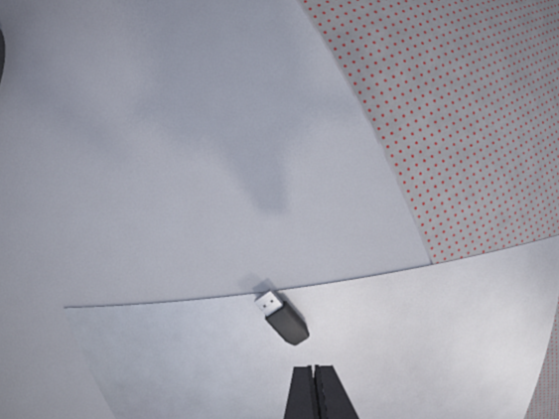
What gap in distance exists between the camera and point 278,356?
19.3 cm

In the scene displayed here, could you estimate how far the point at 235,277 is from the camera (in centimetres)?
18.5

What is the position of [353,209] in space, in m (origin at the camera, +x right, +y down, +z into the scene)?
(0.042, 0.000, 0.177)

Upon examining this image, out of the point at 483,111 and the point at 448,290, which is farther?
the point at 483,111

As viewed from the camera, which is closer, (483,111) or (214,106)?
(214,106)

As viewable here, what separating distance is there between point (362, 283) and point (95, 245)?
17.0cm

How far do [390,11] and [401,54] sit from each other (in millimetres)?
145

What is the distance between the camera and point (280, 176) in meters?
0.17

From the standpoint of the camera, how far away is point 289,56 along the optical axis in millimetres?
162

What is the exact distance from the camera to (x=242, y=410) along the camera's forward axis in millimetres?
203

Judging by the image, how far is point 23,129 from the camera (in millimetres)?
170

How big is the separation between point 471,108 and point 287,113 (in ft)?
3.13

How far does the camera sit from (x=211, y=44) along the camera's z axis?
0.16 meters

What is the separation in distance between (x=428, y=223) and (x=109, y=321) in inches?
36.90

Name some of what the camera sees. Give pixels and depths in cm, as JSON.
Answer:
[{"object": "plug", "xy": [282, 318], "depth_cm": 17.7}]

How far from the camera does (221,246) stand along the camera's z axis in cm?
18.2

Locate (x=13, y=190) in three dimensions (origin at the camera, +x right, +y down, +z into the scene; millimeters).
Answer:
(-195, -16, 178)
